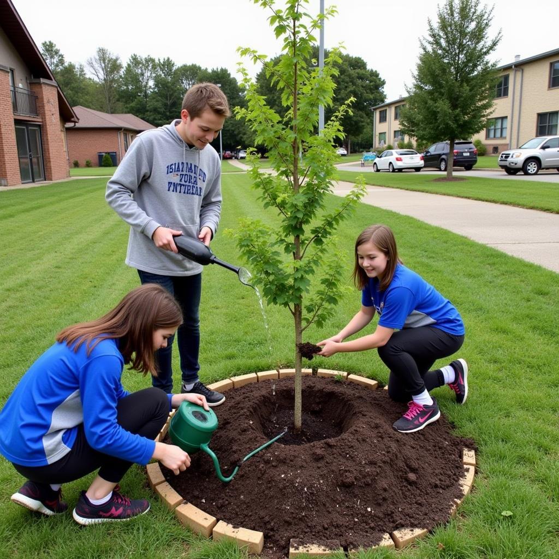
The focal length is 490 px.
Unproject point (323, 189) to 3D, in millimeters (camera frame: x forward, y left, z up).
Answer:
(2814, -253, 514)

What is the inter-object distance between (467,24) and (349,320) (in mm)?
18574

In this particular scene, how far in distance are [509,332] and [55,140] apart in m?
25.2

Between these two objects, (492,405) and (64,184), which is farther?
(64,184)

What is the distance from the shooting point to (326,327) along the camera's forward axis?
4984 millimetres

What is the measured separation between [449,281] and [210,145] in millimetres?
4026

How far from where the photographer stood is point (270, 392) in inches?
139

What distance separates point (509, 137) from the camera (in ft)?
119

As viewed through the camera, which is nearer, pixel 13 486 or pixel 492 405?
pixel 13 486

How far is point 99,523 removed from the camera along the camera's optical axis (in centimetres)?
238

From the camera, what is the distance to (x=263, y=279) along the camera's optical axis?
114 inches

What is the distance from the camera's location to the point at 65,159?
90.8 ft

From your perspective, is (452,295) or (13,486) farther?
(452,295)

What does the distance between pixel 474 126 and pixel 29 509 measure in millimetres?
21082

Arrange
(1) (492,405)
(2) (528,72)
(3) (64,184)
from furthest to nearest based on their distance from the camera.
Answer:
1. (2) (528,72)
2. (3) (64,184)
3. (1) (492,405)

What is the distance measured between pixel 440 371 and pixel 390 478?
1150mm

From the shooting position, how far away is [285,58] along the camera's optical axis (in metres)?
2.65

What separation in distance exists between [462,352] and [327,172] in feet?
7.73

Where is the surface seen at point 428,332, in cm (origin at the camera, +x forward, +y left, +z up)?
(331, -100, -36)

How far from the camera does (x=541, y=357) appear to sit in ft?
13.3

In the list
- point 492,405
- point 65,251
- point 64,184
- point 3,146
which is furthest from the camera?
point 64,184

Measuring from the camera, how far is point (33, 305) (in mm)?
5758

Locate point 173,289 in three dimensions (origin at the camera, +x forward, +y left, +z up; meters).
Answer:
(3.19, 0.68, -0.07)
